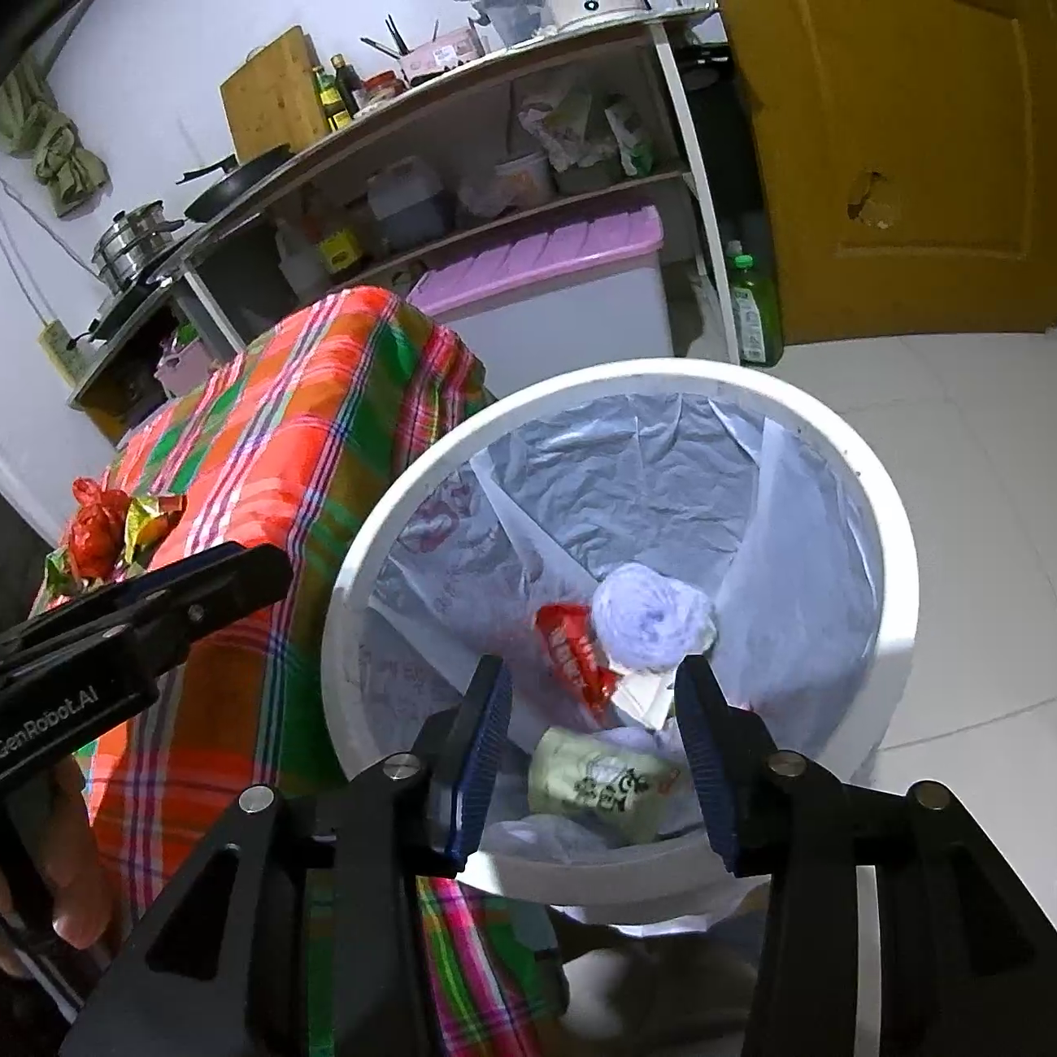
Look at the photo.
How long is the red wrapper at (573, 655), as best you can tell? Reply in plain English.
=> Around 8 centimetres long.
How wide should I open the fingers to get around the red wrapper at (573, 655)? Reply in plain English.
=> It measures about 3 centimetres.
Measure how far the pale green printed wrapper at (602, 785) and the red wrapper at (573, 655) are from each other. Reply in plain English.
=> Roughly 10 centimetres.
